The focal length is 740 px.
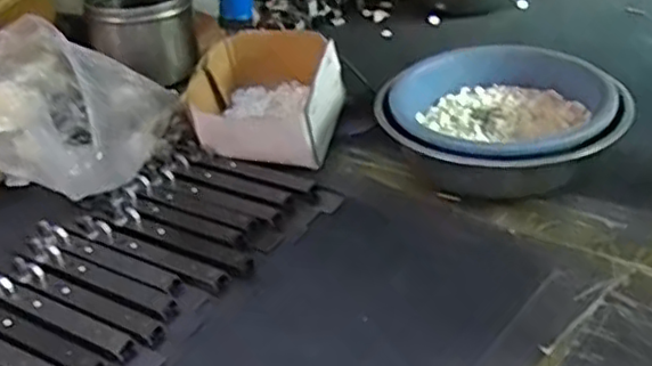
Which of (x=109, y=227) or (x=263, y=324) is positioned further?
(x=109, y=227)

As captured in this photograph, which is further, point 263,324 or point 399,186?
point 399,186

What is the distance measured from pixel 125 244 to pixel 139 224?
2.5 cm

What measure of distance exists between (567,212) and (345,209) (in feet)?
0.63

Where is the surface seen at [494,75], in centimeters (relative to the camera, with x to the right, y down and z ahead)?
(17.6, -11.2, 78.2)

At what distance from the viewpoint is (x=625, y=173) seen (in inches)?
26.34

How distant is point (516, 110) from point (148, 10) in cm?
43.8

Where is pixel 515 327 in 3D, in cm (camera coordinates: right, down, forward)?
(13.6, 10.4, 54.0)

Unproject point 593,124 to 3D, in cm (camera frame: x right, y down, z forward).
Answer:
(23.0, -5.0, 64.8)

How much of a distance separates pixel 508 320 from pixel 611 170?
0.21 metres

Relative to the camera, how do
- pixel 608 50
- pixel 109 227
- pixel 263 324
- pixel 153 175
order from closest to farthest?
pixel 263 324, pixel 109 227, pixel 153 175, pixel 608 50

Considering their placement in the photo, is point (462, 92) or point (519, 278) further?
point (462, 92)

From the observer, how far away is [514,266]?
0.60 meters

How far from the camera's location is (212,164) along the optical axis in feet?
2.46

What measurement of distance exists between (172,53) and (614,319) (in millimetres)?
616

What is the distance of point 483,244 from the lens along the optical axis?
0.62 metres

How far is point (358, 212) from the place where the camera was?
675 mm

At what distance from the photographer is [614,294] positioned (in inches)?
22.11

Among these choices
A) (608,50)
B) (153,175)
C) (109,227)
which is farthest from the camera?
(608,50)

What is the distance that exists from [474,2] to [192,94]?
0.46 m

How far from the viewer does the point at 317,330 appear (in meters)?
0.56

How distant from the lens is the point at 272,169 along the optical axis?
73.9cm

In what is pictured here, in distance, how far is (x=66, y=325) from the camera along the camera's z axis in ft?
1.83
